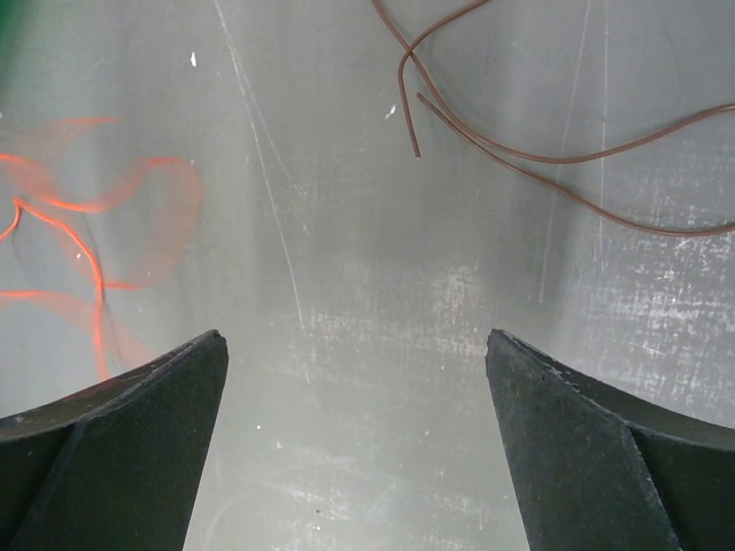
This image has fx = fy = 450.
The surface at x=106, y=517 is at a depth of 8 centimeters.
The surface at x=132, y=24 is at a depth of 24 centimeters.
In this image, the depth of the surface at x=479, y=365 is roughly 21 centimeters.
The picture puts the surface at x=115, y=114 at a depth of 26 centimeters.
